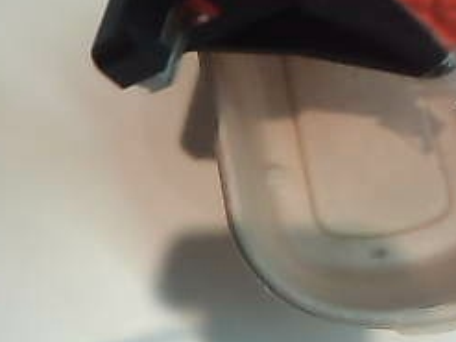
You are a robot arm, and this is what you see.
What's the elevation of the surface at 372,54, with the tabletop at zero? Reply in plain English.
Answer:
It's 10.6 cm up.
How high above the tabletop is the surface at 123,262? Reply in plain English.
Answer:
Its height is 0.0 cm.
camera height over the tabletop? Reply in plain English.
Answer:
It's 31.6 cm up.
